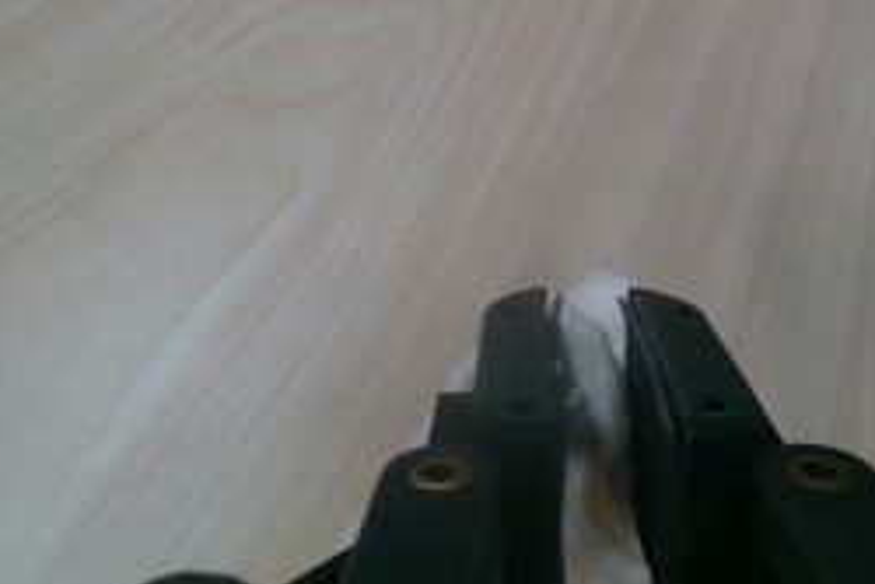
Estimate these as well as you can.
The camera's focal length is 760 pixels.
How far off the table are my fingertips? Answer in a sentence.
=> The fingertips are 3.3 cm off the table.
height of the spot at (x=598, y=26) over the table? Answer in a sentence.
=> Measured up from the table, the spot at (x=598, y=26) is at 0.0 cm.
